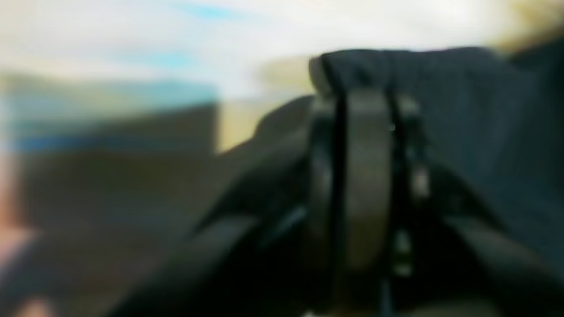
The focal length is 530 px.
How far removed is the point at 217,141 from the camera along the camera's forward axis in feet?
0.408

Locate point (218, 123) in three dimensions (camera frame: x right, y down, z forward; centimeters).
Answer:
(-1.4, -0.8, 12.4)

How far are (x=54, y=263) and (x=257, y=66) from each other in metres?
0.063

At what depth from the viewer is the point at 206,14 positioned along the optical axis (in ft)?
0.384

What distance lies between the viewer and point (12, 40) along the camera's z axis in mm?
112

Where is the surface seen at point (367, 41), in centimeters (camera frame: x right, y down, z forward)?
(2.1, -2.8, 12.4)

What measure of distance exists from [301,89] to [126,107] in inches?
1.51

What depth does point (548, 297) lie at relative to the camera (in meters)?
0.062

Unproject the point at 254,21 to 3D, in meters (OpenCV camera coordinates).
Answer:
(-0.006, -0.030, 0.119)

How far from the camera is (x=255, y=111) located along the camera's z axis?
4.89 inches

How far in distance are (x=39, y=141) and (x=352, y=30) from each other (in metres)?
0.072

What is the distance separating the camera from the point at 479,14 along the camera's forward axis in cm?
12.8

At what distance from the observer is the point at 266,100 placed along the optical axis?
0.406ft

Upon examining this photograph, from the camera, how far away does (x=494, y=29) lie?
13.0cm

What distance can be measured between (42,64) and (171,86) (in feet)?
0.081

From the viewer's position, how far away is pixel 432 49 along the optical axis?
12.8cm
